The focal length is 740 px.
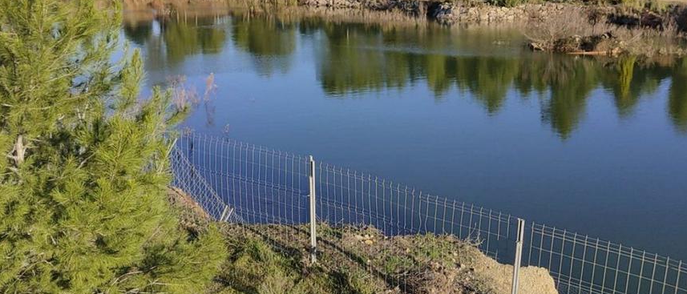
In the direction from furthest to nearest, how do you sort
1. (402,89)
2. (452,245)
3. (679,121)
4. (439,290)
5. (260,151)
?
(402,89), (679,121), (260,151), (452,245), (439,290)

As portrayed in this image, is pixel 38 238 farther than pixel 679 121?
No

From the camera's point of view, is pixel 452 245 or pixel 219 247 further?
pixel 452 245

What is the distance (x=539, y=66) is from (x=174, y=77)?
1144 centimetres

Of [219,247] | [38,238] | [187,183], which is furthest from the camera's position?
[187,183]

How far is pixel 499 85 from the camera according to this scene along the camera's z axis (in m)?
20.8

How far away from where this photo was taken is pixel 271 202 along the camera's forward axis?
11.1 m

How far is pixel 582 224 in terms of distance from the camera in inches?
422

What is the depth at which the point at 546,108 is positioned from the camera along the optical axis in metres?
18.2

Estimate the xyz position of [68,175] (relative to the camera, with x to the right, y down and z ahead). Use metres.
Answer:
(-1.68, 0.17, 4.61)

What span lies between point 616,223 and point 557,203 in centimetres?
103

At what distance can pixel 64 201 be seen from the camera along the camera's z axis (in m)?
4.39

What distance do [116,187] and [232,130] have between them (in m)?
11.5

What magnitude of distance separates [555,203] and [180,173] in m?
5.95

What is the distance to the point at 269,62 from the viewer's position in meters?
24.6

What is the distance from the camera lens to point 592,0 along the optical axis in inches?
1367

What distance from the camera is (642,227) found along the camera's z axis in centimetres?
1070

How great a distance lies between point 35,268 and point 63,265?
0.22m

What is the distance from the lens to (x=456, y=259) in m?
7.78

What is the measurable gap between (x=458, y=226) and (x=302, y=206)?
92.9 inches

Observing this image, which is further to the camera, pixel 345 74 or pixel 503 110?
pixel 345 74

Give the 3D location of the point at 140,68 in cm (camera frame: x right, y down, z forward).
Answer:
(-140, -54, 515)

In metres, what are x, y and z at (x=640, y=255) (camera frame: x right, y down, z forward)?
(4.00, 1.46, 9.88)
